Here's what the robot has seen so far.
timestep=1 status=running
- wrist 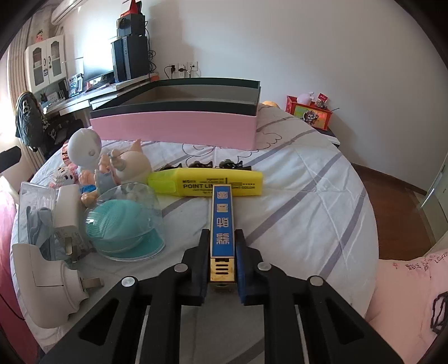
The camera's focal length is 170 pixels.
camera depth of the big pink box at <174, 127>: 20.7 centimetres
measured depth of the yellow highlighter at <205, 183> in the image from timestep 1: 14.3 centimetres
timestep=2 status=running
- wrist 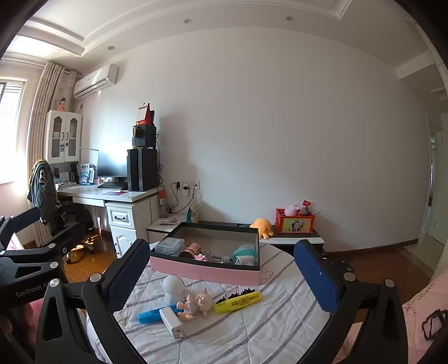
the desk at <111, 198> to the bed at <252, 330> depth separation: 94.2 centimetres
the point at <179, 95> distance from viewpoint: 150.6 centimetres
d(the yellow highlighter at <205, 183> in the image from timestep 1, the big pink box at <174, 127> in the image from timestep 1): 11.1 centimetres
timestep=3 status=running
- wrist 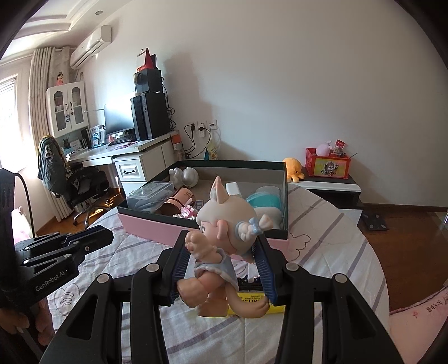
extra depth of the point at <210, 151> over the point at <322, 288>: 122.6 centimetres
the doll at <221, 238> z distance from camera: 8.7 centimetres
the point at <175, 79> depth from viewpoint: 123.0 centimetres
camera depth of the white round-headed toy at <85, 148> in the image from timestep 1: 13.2 centimetres
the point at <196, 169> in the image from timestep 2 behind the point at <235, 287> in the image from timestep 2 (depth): 123.1 centimetres
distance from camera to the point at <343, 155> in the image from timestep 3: 104.8 centimetres
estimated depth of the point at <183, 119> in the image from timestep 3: 139.0 centimetres
